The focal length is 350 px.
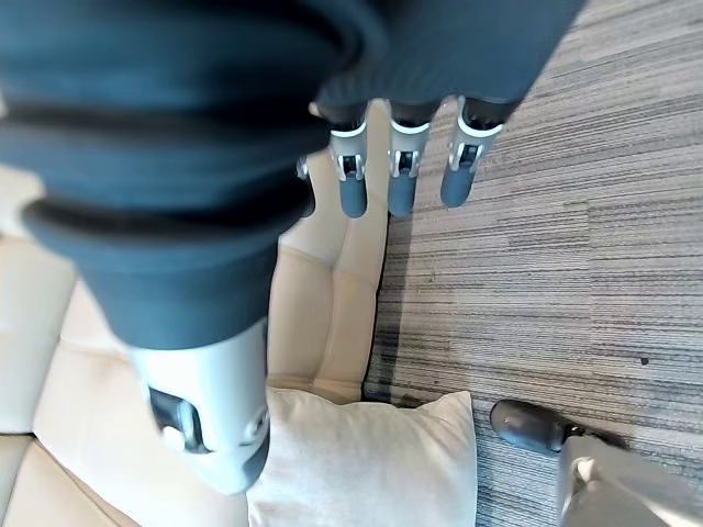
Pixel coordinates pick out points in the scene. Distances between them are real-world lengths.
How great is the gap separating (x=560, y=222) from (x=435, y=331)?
0.955 ft

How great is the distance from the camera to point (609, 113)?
0.611 m

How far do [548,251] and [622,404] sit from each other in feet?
0.846

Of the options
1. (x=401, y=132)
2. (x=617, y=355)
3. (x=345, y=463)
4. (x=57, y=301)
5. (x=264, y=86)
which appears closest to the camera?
(x=264, y=86)

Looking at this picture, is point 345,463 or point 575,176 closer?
point 345,463

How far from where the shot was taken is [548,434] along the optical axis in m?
0.525

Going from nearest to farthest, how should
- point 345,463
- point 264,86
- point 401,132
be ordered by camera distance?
point 264,86 < point 401,132 < point 345,463

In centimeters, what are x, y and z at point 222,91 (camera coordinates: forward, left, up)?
(4.3, 1.4, 2.3)

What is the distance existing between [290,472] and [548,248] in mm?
550

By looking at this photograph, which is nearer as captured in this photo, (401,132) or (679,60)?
(401,132)

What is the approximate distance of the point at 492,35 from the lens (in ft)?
0.202

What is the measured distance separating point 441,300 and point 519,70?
0.644 m

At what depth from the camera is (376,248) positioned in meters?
0.762

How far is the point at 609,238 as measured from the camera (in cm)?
56.7

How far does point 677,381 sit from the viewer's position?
48.3 centimetres

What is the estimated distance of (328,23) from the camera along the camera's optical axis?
1.92 inches

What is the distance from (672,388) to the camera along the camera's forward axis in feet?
1.588

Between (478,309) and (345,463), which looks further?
(478,309)

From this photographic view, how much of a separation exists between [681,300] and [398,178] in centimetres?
58.3

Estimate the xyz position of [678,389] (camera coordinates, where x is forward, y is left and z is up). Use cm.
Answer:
(48.0, -47.9, -15.6)

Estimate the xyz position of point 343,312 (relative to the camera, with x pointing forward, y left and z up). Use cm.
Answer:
(63.9, -1.3, -6.3)

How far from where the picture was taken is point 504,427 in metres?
0.562

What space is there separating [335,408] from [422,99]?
0.447 m
